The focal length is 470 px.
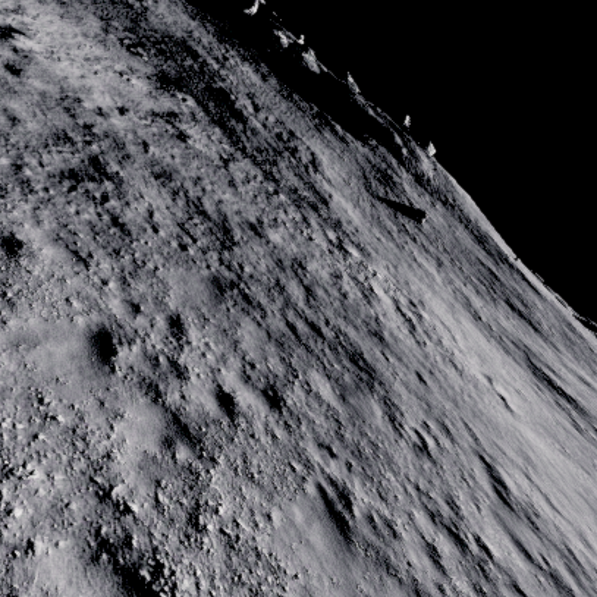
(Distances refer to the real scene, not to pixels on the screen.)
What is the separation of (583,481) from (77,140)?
19252 mm

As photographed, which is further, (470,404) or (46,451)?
(470,404)

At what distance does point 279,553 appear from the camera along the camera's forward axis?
18.5 feet

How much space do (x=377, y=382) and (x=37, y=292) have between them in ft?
25.3

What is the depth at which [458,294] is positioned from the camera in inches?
1235

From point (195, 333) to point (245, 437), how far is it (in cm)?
242

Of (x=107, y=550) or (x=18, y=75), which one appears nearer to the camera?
(x=107, y=550)

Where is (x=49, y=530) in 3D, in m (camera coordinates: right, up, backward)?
(-2.18, -2.06, -4.46)

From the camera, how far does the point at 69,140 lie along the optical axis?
13.0 meters

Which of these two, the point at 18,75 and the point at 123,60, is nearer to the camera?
the point at 18,75

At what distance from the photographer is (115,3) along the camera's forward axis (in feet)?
107

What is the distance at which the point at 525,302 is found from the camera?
48.3 metres

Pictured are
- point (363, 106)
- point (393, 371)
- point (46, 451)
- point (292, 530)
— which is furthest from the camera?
point (363, 106)

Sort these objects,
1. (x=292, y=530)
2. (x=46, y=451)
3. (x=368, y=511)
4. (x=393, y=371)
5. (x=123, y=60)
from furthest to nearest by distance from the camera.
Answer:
(x=123, y=60) → (x=393, y=371) → (x=368, y=511) → (x=292, y=530) → (x=46, y=451)

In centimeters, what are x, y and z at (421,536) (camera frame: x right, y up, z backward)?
(205, -389, -755)

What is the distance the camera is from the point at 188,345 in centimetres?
827

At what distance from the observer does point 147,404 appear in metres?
6.50

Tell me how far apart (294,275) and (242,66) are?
3618 centimetres

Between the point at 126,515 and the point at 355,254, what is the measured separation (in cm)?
1814

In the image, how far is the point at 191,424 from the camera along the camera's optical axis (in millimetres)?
6651

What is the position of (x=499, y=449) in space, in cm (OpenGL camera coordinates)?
(586, -437, -1309)

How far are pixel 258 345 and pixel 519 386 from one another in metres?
17.0

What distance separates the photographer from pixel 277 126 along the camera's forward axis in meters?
35.2
